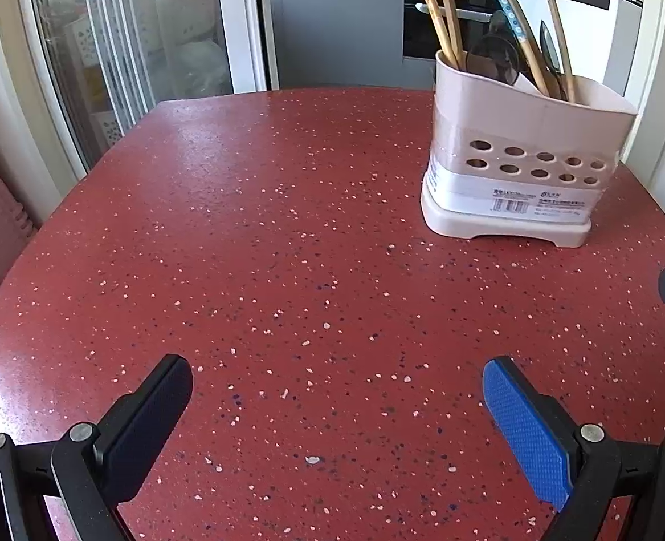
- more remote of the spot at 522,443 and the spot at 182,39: The spot at 182,39.
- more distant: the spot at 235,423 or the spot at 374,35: The spot at 374,35.
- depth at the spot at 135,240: 287 millimetres.
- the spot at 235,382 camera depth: 196 millimetres.
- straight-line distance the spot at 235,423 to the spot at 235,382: 26 millimetres.
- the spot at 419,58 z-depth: 1625 millimetres.
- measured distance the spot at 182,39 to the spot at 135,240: 555 millimetres.
